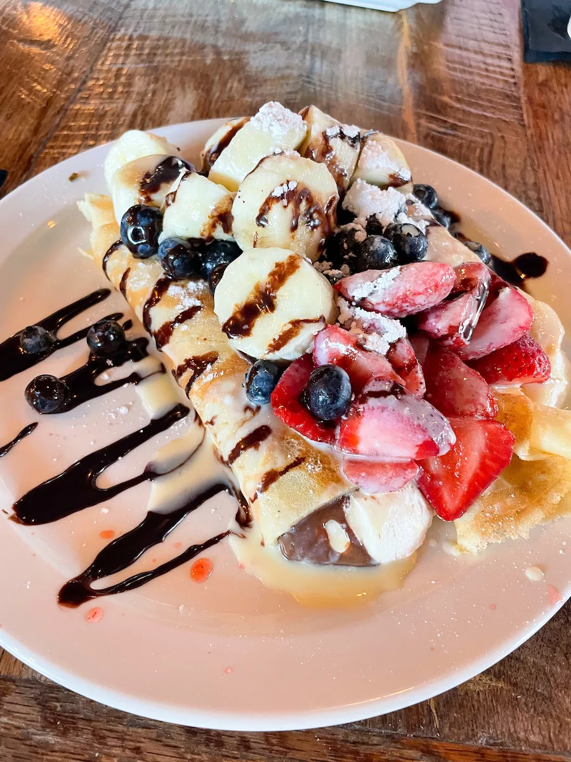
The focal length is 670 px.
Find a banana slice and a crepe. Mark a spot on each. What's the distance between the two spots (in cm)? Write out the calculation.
Banana slice: at (273, 303), depth ≈ 19.6 cm
Crepe: at (219, 385), depth ≈ 21.0 cm
Difference in the image plane ≈ 2.9 cm
Depth difference = 21.0 - 19.6 = 1.4 cm
Total distance = sqrt(difference in the image plane^2 + depth difference^2) = sqrt(2.9^2 + 1.4^2) = 3.2 cm
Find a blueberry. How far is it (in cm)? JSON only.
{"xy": [328, 392], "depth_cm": 17.8}
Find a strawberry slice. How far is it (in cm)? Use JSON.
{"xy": [399, 288], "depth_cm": 19.4}
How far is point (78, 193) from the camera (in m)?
0.268
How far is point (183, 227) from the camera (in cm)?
22.1
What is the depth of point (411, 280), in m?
0.193
